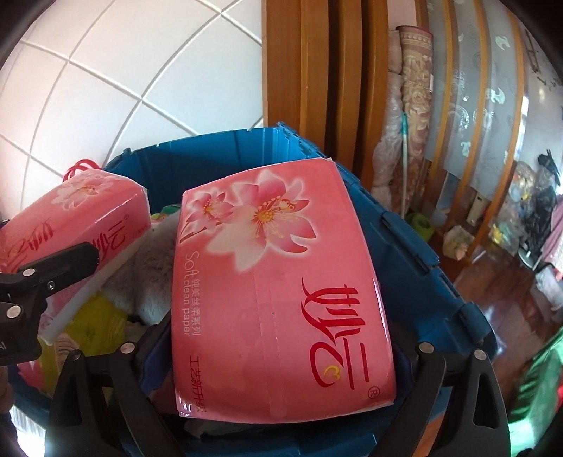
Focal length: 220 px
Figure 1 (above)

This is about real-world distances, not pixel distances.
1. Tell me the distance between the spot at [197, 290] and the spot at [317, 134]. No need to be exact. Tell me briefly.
Roughly 739 mm.
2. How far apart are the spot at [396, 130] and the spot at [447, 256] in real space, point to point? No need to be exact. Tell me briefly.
About 703 mm apart.
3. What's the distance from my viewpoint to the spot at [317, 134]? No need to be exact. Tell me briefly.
685 mm.
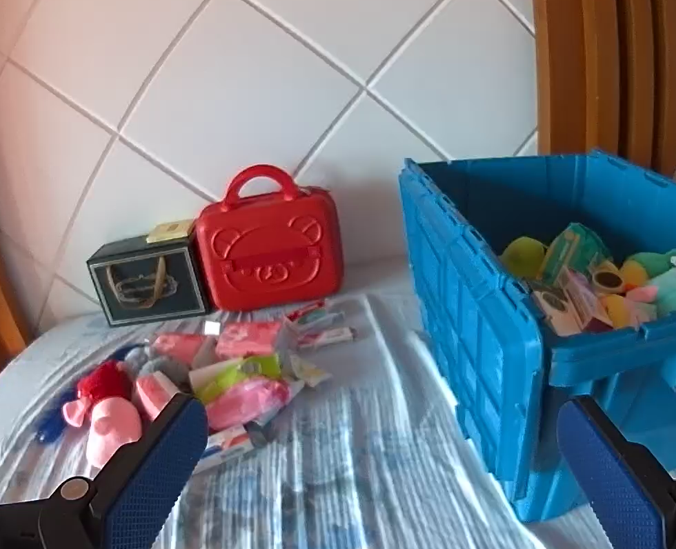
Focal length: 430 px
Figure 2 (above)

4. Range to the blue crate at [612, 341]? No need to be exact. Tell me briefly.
Around 233 mm.
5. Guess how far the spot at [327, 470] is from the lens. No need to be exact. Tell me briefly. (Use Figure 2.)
Roughly 518 mm.
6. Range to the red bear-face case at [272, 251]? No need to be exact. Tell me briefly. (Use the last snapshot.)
Roughly 853 mm.
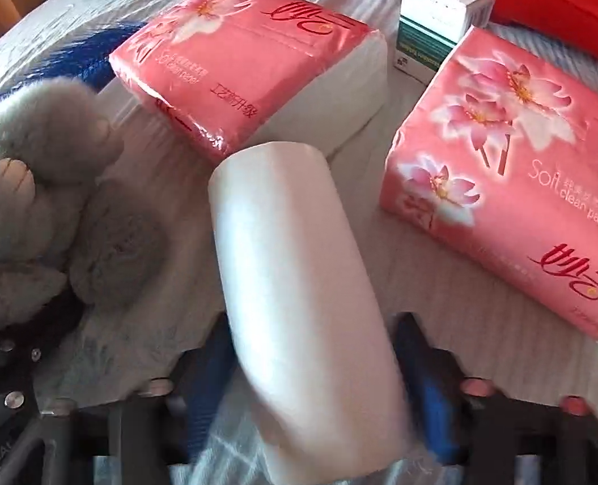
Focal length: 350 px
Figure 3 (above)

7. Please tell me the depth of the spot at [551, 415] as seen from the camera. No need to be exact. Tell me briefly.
60 mm from the camera.
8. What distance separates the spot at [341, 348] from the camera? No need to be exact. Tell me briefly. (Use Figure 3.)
Approximately 83 mm.
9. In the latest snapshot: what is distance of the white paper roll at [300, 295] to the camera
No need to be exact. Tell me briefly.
Looks like 89 mm.
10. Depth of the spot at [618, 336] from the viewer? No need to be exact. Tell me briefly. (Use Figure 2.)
It's roughly 234 mm from the lens.
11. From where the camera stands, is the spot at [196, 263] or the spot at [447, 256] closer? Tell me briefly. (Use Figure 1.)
Should be the spot at [196, 263].
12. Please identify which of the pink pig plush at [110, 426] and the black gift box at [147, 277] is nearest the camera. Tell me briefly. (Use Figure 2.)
the pink pig plush
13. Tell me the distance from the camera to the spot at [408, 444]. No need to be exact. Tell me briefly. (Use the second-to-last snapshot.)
It's about 540 mm away.
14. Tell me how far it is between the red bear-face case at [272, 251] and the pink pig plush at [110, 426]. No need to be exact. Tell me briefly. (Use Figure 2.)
The distance is about 465 mm.
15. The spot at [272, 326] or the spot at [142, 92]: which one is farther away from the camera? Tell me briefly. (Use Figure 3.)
The spot at [142, 92].
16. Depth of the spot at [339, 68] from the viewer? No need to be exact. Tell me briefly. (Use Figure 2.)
Depth: 885 mm.
